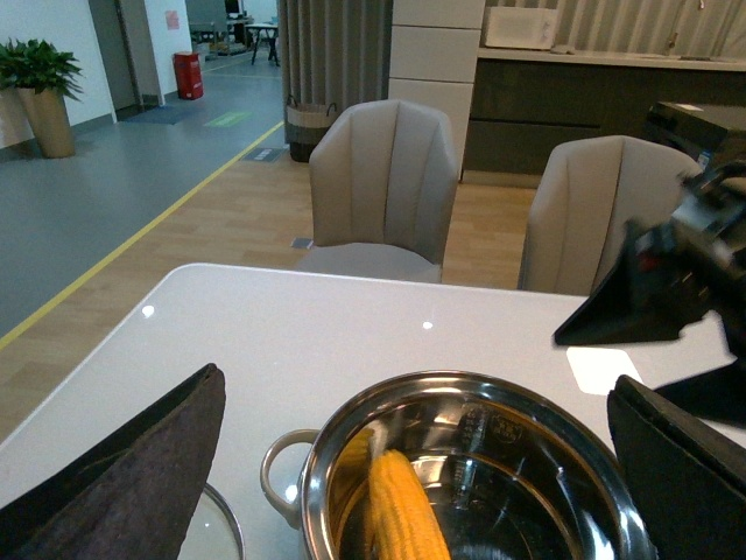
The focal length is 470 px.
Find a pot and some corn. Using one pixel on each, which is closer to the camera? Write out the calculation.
Pot: pixel (521, 483), depth ≈ 40.6 cm
Corn: pixel (402, 516), depth ≈ 32.1 cm
Compare the depths: 32.1 < 40.6
Closer: corn
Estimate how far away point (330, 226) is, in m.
1.590
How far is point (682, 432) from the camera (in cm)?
8.0
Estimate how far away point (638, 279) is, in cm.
23.5
